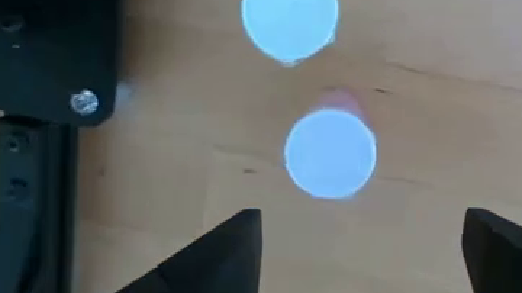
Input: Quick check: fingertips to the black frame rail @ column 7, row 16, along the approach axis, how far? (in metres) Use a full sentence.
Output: In the gripper's forward direction, the gap from the tips to the black frame rail @ column 7, row 16 measures 0.072 m.
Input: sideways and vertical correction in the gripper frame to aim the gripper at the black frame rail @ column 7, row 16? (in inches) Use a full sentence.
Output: To line the gripper up with the black frame rail @ column 7, row 16 in its own frame, it should move 4.7 in left and 1.7 in up.
